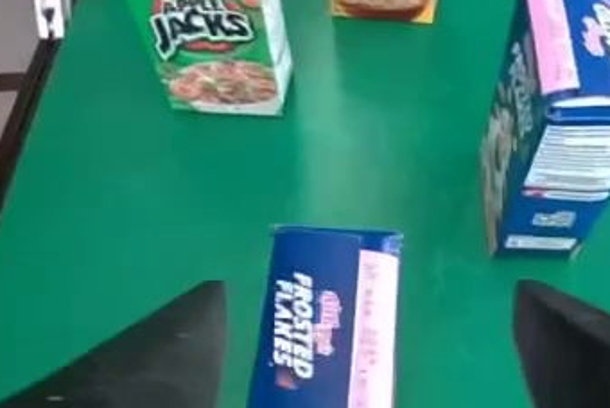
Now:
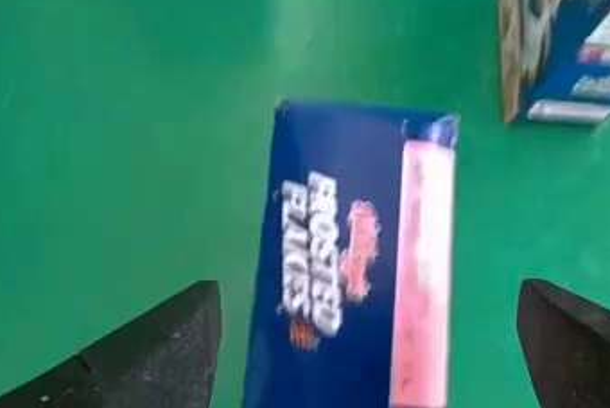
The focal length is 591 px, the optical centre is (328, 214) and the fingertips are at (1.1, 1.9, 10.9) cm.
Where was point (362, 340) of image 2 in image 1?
[327, 385]
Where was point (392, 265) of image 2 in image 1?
[350, 333]
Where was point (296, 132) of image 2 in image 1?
[286, 246]
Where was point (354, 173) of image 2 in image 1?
[324, 272]
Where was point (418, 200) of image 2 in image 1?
[371, 289]
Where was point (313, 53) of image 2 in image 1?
[331, 209]
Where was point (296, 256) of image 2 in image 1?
[283, 329]
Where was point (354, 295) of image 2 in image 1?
[322, 354]
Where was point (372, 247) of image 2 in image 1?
[335, 321]
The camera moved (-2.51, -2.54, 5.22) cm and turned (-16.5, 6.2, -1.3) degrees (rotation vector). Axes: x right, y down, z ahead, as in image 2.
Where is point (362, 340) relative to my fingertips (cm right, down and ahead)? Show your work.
Match in image 1: (327, 385)
Lens distortion: small
Corrected for the turn = (327, 385) rotated by (16.5, -6.2, 1.3) degrees = (262, 210)
Shift in y = 210 - 340 = -130 px
Pixels from centre = 210 - 214 = -4 px
Depth = (focal length · move down - pixels from centre · move ahead) / shift = (591 · (-2.54) - (-4) · 5.22) / (-130) = (-1501.14 - (-20.88)) / (-130) = -1480.26 / (-130) = 11.4 cm
Right of the camera = (x - centre x) · depth / focal length = (362 - 328) · 11.4 / 591 = 0.7 cm
Down from the camera = (y - centre y) · depth / focal length = (340 - 214) · 11.4 / 591 = 2.4 cm
From the fingertips = (right, down, depth) - fingertips = (0.7, 2.4, 11.4) - (1.1, 1.9, 10.9) = (-0.4, 0.5, 0.5) cm
Would closing now pinch that exact spot? yes
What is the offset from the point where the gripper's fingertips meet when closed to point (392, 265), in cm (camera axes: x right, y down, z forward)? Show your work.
Match in image 1: (350, 333)
Lens distortion: small
Corrected for the turn = (350, 333) rotated by (16.5, -6.2, 1.3) degrees = (285, 161)
Shift in x = 285 - 392 = -107 px
Pixels from centre = 285 - 328 = -43 px
Depth = (focal length · move right - pixels from centre · move ahead) / shift = (591 · (-2.51) - (-43) · 5.22) / (-107) = (-1483.41 - (-224.46)) / (-107) = -1258.95 / (-107) = 11.8 cm
Right of the camera = (x - centre x) · depth / focal length = (392 - 328) · 11.8 / 591 = 1.3 cm
Down from the camera = (y - centre y) · depth / focal length = (265 - 214) · 11.8 / 591 = 1.0 cm
From the fingertips = (right, down, depth) - fingertips = (1.3, 1.0, 11.8) - (1.1, 1.9, 10.9) = (0.2, -0.9, 0.9) cm
Would closing now pinch that exact spot? maybe
